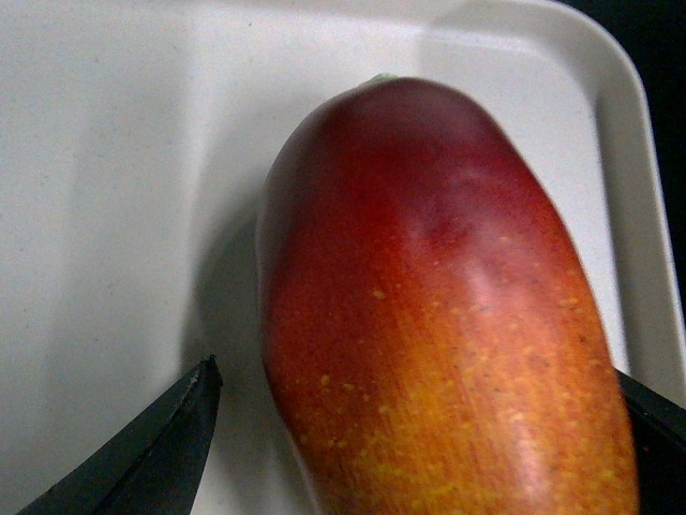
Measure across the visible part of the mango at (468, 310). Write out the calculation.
Actual size ≈ 5.2 cm
Edge pixels: (266, 370), (584, 277)
Size in the image = √((584 − 266)² + (370 − 277)²) = 331 px
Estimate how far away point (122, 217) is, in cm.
10.7
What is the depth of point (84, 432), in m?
0.095
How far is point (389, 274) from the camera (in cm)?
6.1
